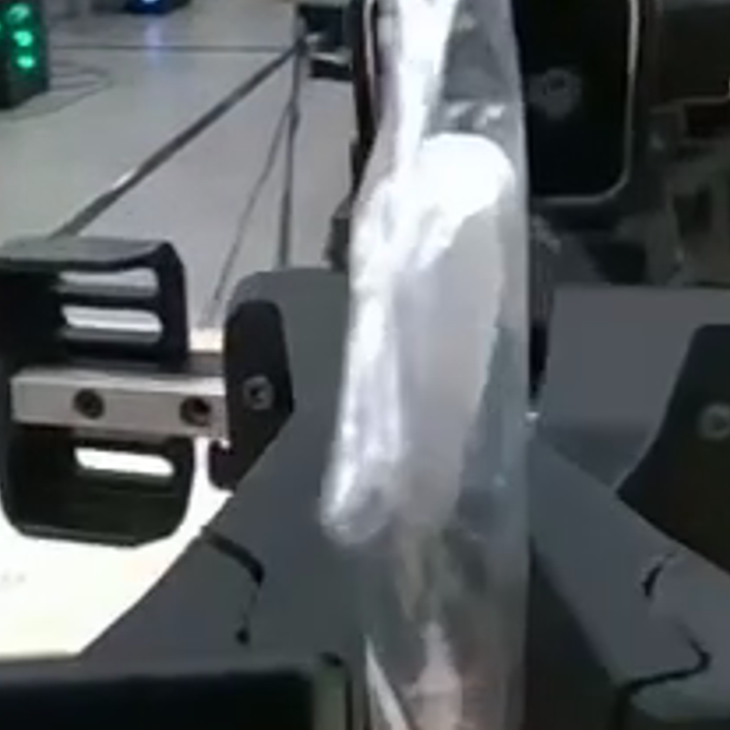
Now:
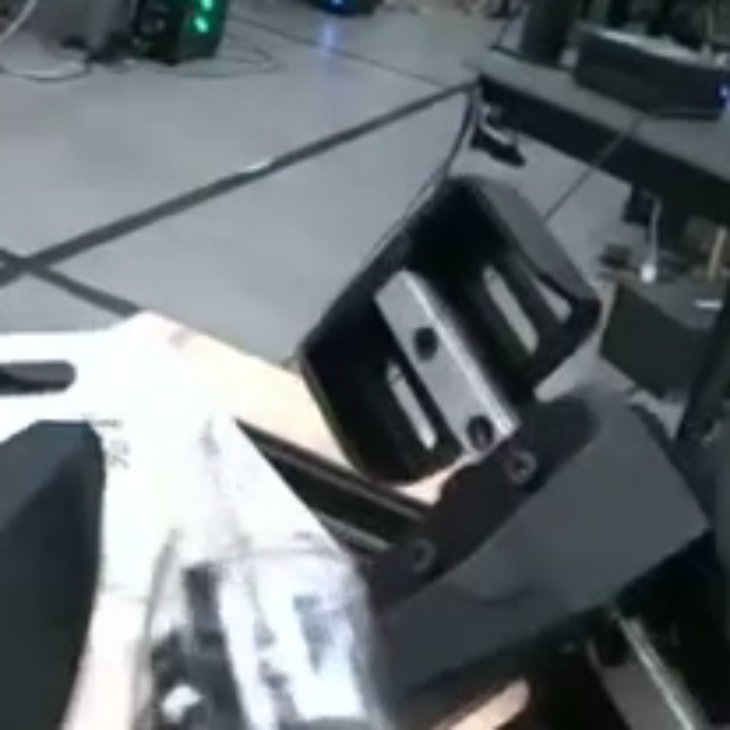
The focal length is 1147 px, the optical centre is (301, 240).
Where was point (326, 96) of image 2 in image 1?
[169, 94]
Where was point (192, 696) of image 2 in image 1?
moved
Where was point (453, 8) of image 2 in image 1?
out of view
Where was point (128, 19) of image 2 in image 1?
out of view
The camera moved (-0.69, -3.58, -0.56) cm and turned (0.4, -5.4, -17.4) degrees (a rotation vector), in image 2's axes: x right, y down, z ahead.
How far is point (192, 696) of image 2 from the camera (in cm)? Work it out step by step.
Same point in image 1: it moved, so can't triangulate
Depth by eye ≈ 11.4 cm
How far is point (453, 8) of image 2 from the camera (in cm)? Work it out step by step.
Same point in image 1: out of view, so can't triangulate
Depth by eye ≈ 590.2 cm
